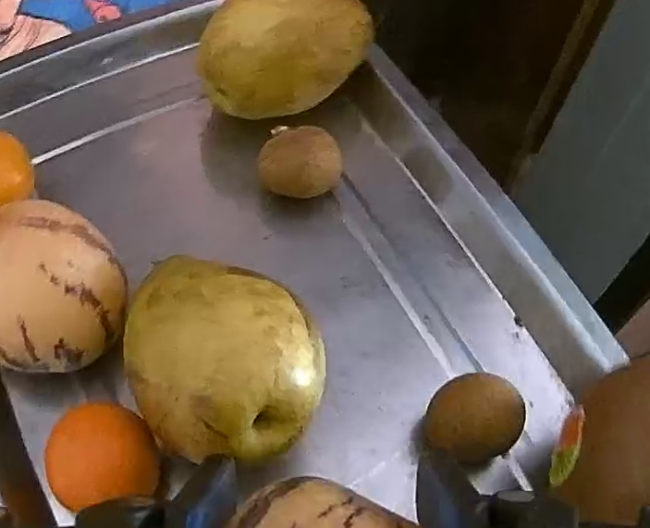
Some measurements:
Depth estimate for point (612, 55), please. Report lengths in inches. 28.7 inches
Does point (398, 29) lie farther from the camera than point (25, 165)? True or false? true
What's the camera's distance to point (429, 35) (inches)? 42.9 inches
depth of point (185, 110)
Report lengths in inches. 10.7 inches
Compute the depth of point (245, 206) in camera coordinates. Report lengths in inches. 9.7 inches
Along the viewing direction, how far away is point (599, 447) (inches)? 6.2 inches
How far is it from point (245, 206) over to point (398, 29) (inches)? 35.5 inches
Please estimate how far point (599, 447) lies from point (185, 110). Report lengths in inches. 7.9 inches
